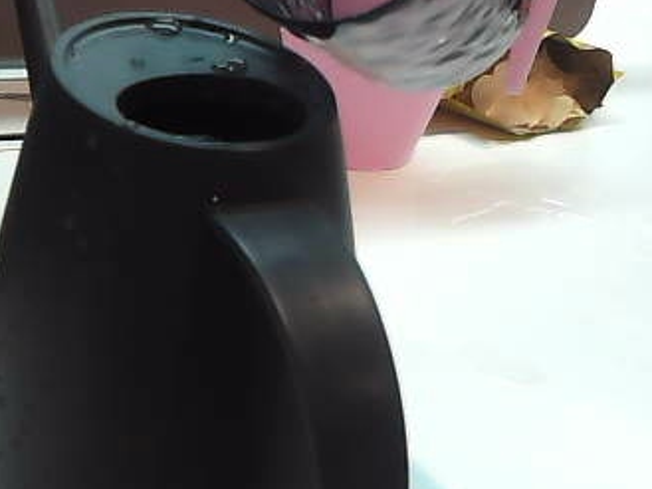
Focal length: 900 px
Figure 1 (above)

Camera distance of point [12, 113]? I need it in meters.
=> 0.663
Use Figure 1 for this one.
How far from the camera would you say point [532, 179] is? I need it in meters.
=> 0.689
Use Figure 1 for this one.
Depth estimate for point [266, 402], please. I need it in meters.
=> 0.222
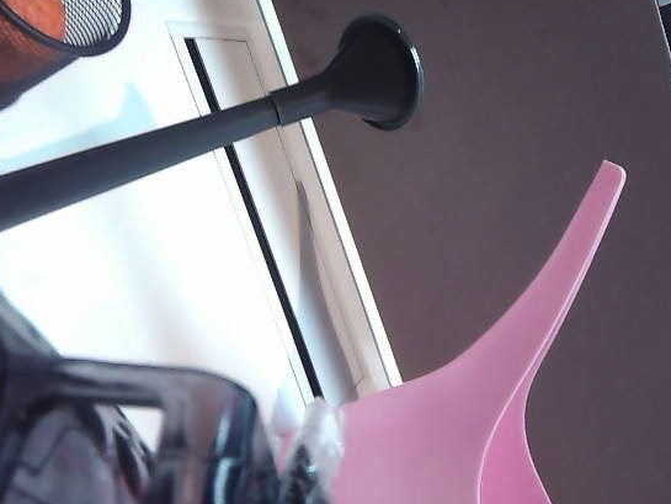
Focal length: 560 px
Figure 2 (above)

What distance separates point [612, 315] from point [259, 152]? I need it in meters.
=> 0.356
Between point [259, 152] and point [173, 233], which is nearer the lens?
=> point [173, 233]
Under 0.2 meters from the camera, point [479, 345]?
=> no
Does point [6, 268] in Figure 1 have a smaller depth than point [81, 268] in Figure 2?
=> yes
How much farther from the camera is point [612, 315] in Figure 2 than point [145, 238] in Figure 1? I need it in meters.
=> 0.290
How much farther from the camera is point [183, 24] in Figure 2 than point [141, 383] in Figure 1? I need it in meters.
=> 0.262
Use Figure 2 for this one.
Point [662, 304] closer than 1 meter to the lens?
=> yes
